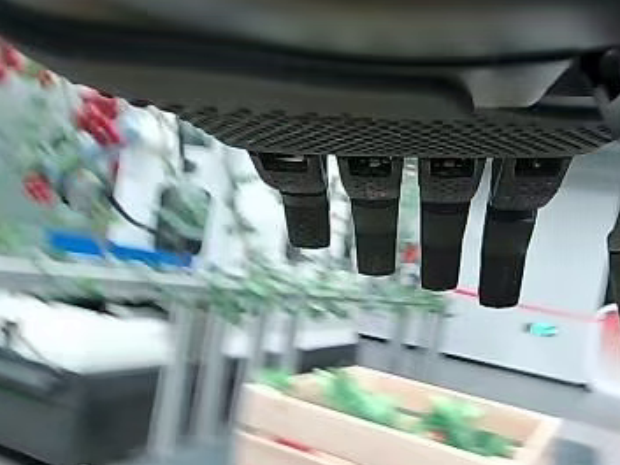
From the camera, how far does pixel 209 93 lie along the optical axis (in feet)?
0.217

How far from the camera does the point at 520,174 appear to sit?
0.367 feet

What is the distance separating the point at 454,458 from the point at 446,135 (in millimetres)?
621

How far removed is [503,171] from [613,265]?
1.97 inches

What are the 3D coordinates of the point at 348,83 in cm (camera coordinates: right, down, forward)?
(0.5, -1.6, 6.1)

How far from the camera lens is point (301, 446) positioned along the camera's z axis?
2.381ft

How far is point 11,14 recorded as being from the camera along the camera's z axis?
0.188ft

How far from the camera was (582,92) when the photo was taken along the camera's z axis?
0.064m

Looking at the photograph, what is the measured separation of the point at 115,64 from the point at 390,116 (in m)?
0.030

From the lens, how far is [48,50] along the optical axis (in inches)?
2.42

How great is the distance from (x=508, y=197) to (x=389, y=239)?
50 mm

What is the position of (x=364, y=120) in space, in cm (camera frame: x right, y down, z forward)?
(0.8, -1.6, 7.8)

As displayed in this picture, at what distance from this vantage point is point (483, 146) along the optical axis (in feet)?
0.266

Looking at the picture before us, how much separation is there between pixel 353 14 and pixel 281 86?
1.3cm

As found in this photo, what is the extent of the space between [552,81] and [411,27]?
0.018 metres

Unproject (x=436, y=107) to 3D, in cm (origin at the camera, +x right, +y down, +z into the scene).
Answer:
(1.5, -1.5, 6.4)

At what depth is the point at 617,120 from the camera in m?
0.061

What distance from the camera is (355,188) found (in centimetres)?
14.4
